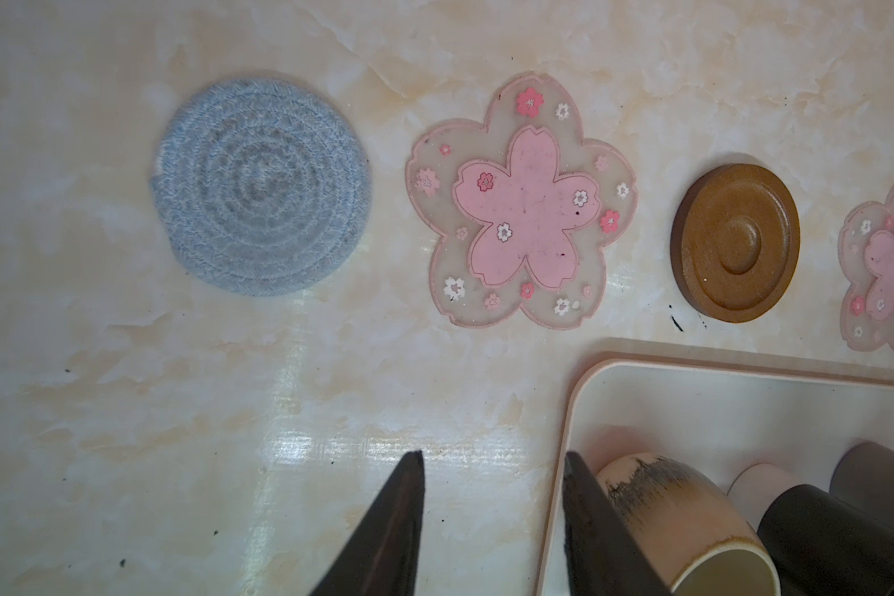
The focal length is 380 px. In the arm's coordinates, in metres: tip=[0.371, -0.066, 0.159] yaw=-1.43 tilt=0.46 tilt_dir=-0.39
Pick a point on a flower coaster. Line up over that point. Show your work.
Flower coaster: at (524, 195)
Where the gripper would land: (432, 322)
Error right in the picture ≈ 0.059 m
Error up in the picture ≈ 0.073 m
Picture right, in the arm's axes = (cos(yaw), sin(yaw)) = (cos(-1.43), sin(-1.43)) = (0.140, -0.990)
Picture up, in the arm's axes = (-sin(yaw), cos(yaw)) = (0.990, 0.140)
Move = error right · picture right + error up · picture up = 0.059 · (0.140, -0.990) + 0.073 · (0.990, 0.140) = (0.081, -0.048) m
New position = tip + move = (0.371, -0.066) + (0.081, -0.048) = (0.452, -0.114) m
Length of the move = √(0.081² + (-0.048)²) = 0.094 m
Lined up already (within 0.02 m)? 0.094 ≥ 0.02, so no
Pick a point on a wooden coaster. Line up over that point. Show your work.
Wooden coaster: at (736, 219)
Where the gripper would land: (432, 322)
Error right in the picture ≈ 0.222 m
Error up in the picture ≈ 0.059 m
Picture right, in the arm's axes = (cos(yaw), sin(yaw)) = (cos(-1.43), sin(-1.43)) = (0.140, -0.990)
Picture up, in the arm's axes = (-sin(yaw), cos(yaw)) = (0.990, 0.140)
Move = error right · picture right + error up · picture up = 0.222 · (0.140, -0.990) + 0.059 · (0.990, 0.140) = (0.089, -0.212) m
New position = tip + move = (0.371, -0.066) + (0.089, -0.212) = (0.460, -0.278) m
Length of the move = √(0.089² + (-0.212)²) = 0.230 m
Lined up already (within 0.02 m)? 0.230 ≥ 0.02, so no
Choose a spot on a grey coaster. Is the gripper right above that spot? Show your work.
Grey coaster: at (263, 177)
Where the gripper would land: (432, 322)
Error right in the picture ≈ -0.089 m
Error up in the picture ≈ 0.080 m
Picture right, in the arm's axes = (cos(yaw), sin(yaw)) = (cos(-1.43), sin(-1.43)) = (0.140, -0.990)
Picture up, in the arm's axes = (-sin(yaw), cos(yaw)) = (0.990, 0.140)
Move = error right · picture right + error up · picture up = -0.089 · (0.140, -0.990) + 0.080 · (0.990, 0.140) = (0.067, 0.099) m
New position = tip + move = (0.371, -0.066) + (0.067, 0.099) = (0.438, 0.033) m
Length of the move = √(0.067² + 0.099²) = 0.120 m
Lined up (within 0.02 m)? 0.120 ≥ 0.02, so no
